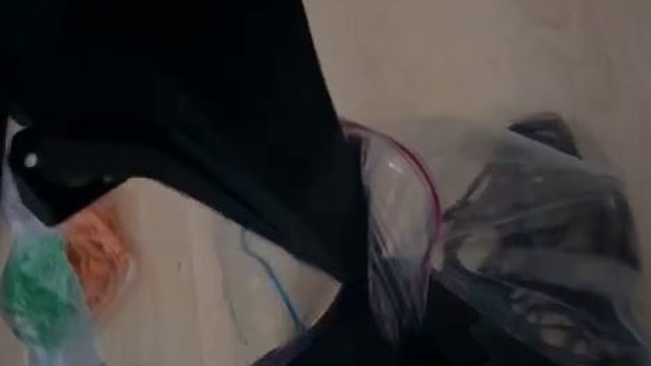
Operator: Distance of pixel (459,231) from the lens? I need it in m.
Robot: 0.189 m.
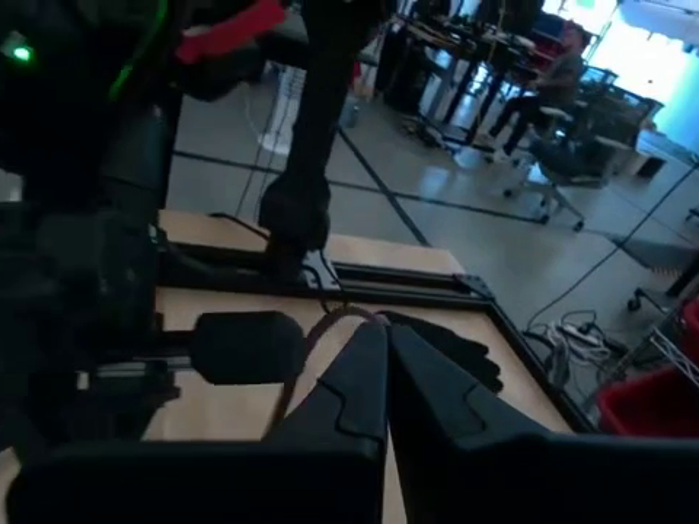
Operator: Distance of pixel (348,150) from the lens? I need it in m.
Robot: 3.640 m.
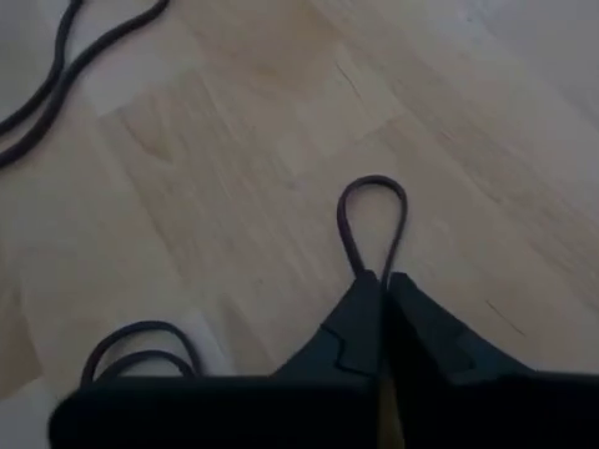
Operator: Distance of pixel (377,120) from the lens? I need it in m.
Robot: 0.118 m.
